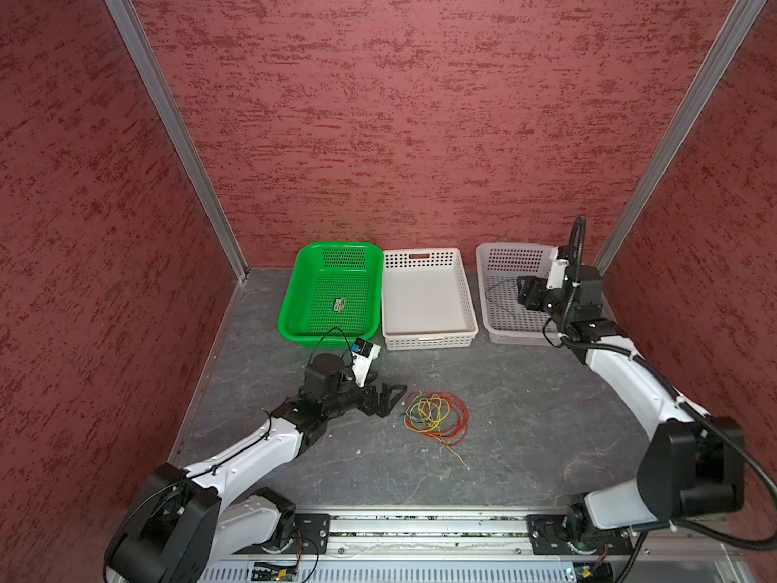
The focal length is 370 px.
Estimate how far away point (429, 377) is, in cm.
99.3
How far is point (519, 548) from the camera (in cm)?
74.0
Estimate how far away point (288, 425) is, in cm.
60.5
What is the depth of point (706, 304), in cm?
83.3
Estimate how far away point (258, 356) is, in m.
1.029
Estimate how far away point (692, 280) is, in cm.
87.9
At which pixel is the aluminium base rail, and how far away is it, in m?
(355, 535), 0.763 m
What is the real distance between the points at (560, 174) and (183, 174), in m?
1.001
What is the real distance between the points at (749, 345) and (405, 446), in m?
0.733
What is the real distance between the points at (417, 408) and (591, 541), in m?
0.429
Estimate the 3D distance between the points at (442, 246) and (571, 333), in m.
0.639
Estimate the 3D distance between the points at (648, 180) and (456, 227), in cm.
52.9
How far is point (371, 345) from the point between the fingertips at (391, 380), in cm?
12.3
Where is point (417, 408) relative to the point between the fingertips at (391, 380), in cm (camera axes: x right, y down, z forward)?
6.2, 8.3, 7.7
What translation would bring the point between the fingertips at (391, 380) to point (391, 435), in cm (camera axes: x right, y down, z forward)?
-0.2, 14.1, 5.0
